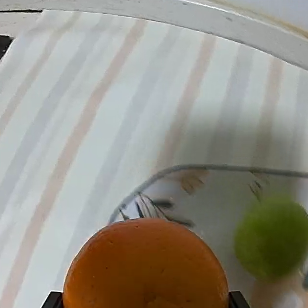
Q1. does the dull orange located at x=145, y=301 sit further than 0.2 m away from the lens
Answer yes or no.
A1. No.

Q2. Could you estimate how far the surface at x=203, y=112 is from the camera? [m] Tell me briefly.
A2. The range from the camera to the surface at x=203, y=112 is 0.282 m.

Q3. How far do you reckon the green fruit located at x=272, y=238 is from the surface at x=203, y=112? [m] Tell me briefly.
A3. The distance from the green fruit located at x=272, y=238 to the surface at x=203, y=112 is 0.143 m.

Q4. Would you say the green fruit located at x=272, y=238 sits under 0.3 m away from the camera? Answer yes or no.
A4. Yes.

